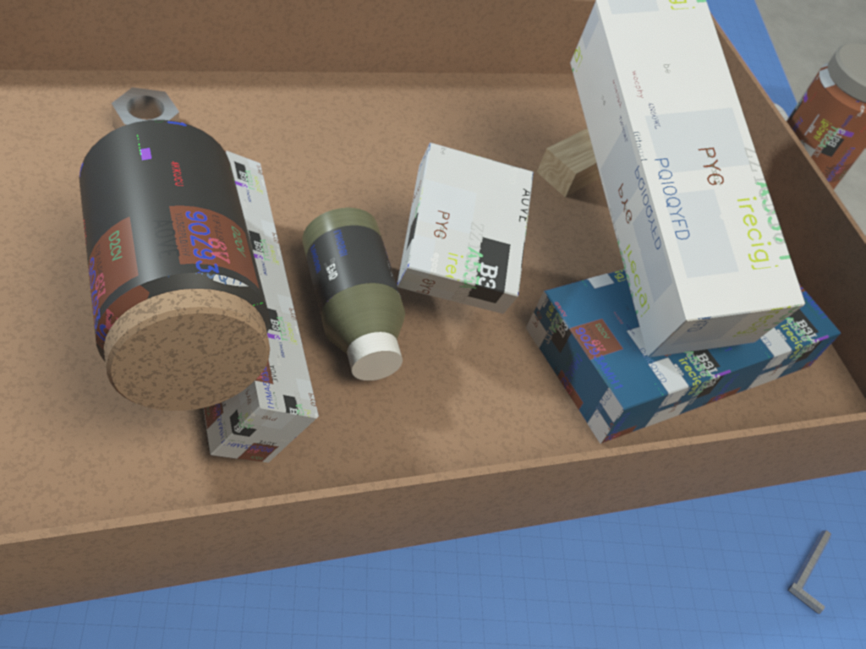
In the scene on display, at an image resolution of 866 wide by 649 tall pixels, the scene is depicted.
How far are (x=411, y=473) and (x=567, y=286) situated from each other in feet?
0.519

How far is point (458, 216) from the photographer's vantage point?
56.8 cm

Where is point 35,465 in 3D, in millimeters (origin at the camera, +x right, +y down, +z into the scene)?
(-207, 73, 491)

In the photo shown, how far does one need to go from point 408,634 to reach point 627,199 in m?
0.284

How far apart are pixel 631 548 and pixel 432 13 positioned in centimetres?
42.3

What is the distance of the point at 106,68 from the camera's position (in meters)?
0.684

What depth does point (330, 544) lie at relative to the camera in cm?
48.2

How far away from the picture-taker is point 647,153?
55.0cm

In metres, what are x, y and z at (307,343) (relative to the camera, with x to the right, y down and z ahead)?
(-0.077, 0.012, 0.576)

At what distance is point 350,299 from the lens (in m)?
0.545

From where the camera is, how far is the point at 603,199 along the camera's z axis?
0.719m

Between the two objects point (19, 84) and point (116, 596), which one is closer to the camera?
point (116, 596)

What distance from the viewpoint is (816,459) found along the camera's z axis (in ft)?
1.881

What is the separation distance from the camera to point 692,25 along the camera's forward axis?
58.6 cm

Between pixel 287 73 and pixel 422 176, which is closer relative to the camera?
pixel 422 176

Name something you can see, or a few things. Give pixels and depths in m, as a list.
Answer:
- bottle (355, 290): 0.548 m

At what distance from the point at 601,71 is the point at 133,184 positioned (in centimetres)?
29.7

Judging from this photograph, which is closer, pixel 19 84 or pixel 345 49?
pixel 19 84
